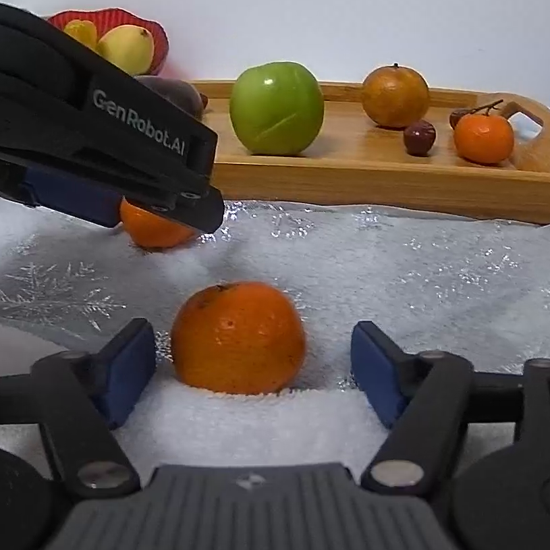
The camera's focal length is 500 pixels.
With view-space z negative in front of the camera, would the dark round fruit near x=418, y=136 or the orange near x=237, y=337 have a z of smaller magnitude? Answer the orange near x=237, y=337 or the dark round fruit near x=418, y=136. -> the orange
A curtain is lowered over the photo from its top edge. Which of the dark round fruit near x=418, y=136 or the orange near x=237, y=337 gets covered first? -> the dark round fruit
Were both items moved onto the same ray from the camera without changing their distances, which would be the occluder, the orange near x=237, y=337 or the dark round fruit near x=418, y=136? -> the orange
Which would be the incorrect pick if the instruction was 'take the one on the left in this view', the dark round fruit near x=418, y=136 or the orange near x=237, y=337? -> the dark round fruit
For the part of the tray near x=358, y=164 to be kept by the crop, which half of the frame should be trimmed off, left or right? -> left
